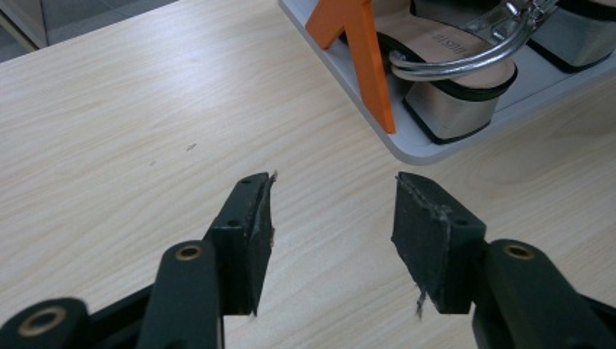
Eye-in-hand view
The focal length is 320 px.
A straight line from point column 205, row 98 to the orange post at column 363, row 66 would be 152 millimeters long.
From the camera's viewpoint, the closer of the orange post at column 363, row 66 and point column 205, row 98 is the orange post at column 363, row 66.
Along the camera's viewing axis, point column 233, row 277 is 75 millimeters out.
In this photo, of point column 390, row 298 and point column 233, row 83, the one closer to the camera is point column 390, row 298.
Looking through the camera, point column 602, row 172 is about 222 millimeters away.
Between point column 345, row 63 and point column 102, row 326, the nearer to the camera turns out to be point column 102, row 326.
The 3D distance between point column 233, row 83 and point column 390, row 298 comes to 229 millimeters.
